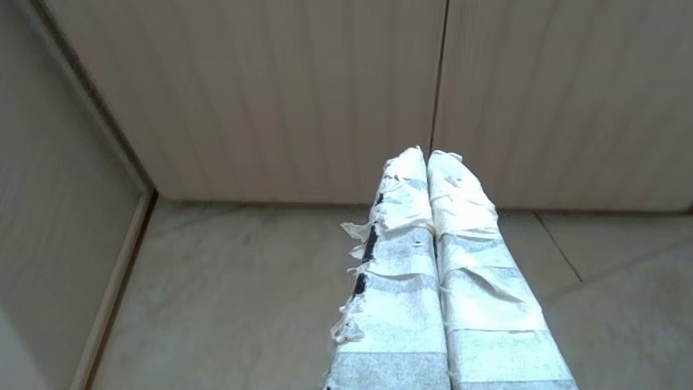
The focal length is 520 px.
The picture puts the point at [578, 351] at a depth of 29.3 in.
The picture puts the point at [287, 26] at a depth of 22.7 in.
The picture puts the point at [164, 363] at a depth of 30.3 in.
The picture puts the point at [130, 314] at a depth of 32.3 in.
